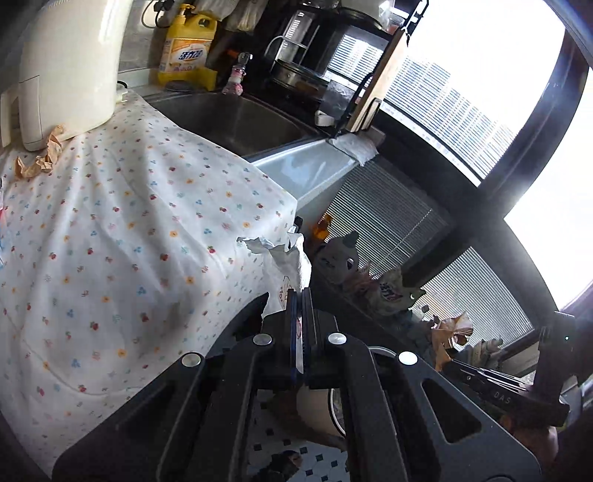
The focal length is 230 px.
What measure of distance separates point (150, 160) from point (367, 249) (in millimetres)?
850

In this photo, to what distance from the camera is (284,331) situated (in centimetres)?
9.0

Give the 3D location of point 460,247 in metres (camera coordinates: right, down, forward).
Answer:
(0.614, 0.037, 0.688)

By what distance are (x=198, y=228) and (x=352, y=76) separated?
2.521 ft

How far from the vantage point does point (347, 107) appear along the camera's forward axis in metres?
0.46

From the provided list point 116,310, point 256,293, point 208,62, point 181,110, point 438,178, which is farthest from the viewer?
point 438,178

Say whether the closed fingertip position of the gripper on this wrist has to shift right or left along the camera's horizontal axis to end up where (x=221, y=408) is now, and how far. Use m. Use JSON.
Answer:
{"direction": "left", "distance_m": 0.020}

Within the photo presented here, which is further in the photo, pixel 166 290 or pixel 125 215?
pixel 125 215

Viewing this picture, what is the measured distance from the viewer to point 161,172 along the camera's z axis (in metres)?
0.23

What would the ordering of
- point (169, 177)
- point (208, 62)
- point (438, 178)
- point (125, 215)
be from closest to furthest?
point (125, 215)
point (169, 177)
point (208, 62)
point (438, 178)

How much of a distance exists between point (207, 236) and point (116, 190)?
0.427 feet

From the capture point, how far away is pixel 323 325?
92 mm

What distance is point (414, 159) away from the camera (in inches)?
25.79

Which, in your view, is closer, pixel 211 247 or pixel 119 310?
pixel 119 310

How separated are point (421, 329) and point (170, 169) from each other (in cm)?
107.8

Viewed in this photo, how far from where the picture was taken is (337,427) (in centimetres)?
31.4

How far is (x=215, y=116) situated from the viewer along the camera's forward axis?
0.55 metres

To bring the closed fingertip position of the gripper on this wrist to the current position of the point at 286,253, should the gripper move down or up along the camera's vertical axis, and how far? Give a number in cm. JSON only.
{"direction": "up", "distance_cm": 2.5}

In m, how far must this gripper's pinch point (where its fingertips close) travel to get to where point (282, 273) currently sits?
0.02

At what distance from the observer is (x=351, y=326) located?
3.310 ft

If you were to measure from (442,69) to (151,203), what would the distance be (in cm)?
85.1

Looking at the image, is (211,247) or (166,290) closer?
(166,290)

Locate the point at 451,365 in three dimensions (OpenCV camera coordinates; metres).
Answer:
(0.177, 0.145, 0.183)

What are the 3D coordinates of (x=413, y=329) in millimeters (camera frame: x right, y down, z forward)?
(544, 426, 892)

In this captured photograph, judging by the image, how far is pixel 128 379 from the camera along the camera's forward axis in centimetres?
13.1

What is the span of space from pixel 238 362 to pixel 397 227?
2.785 ft

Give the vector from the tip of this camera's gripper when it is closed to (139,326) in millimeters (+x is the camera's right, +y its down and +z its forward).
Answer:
(-121, 33, 5)
